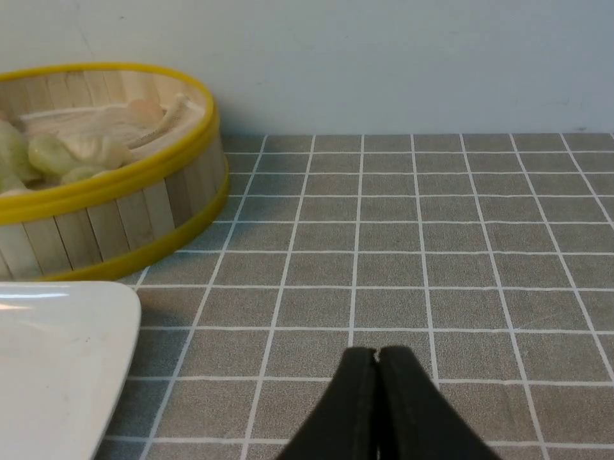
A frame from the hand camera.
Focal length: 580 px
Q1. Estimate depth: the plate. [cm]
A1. 33.8 centimeters

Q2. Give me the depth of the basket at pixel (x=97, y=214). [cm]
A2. 37.7 centimeters

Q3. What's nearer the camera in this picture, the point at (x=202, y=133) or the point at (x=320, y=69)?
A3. The point at (x=202, y=133)

